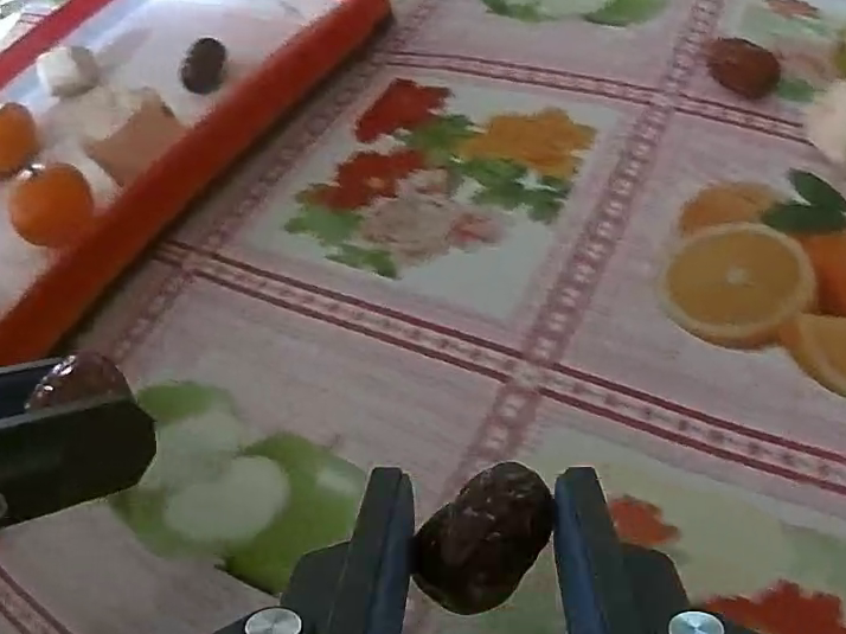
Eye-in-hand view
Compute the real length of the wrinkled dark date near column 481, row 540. 2.6 centimeters
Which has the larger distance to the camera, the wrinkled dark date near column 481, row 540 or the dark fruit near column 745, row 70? the dark fruit
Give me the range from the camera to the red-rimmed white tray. 33.3 centimeters
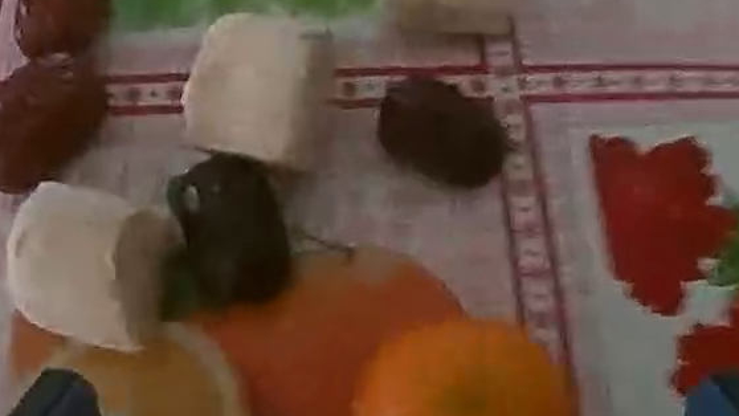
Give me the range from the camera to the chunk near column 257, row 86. 14.1 centimeters
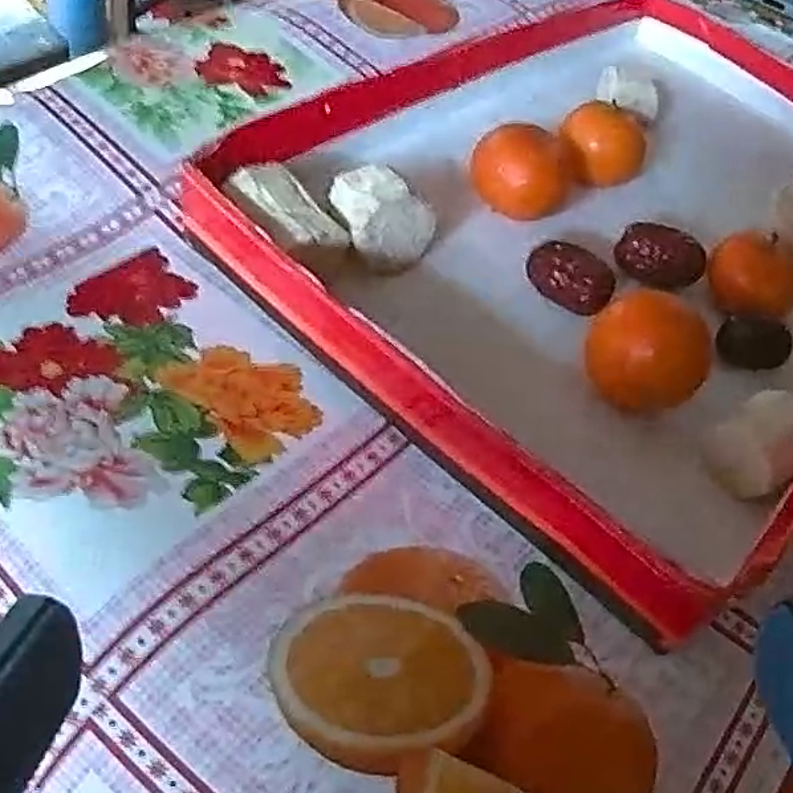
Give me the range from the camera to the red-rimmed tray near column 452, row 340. 24.2 centimeters
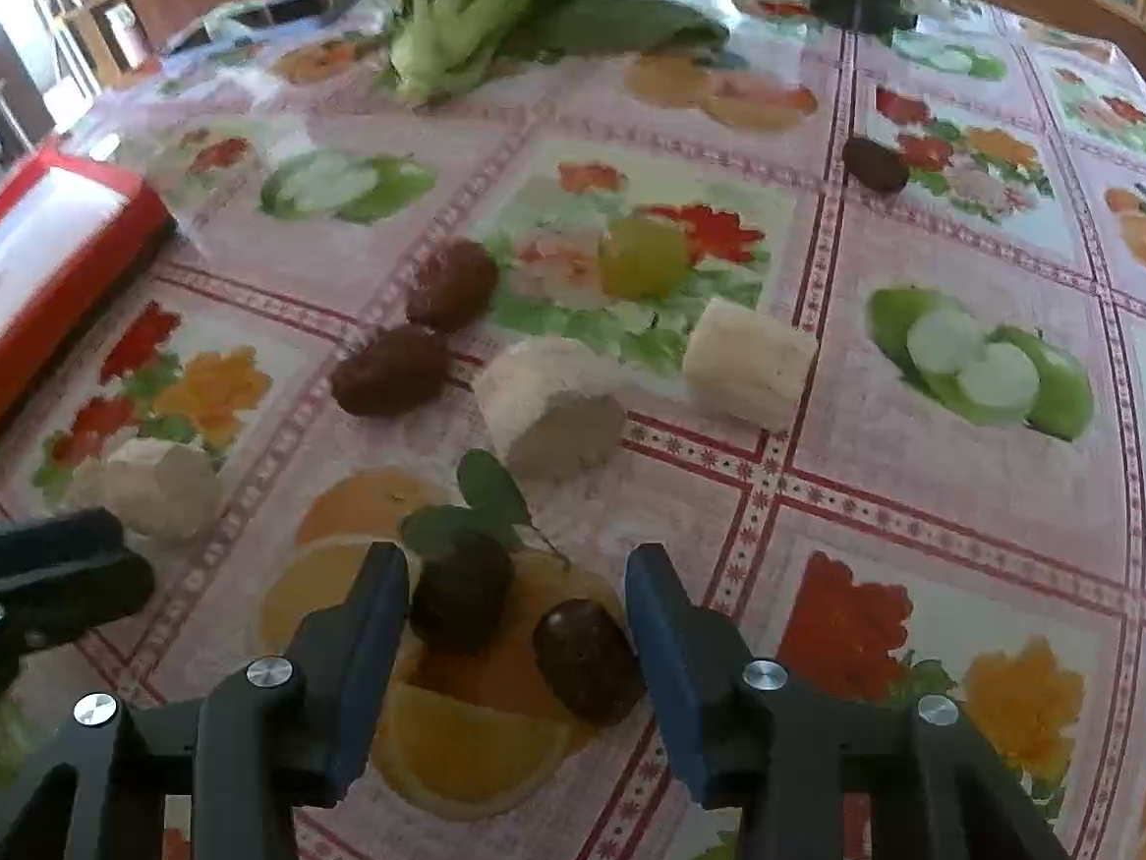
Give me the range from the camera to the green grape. 15.8 centimeters
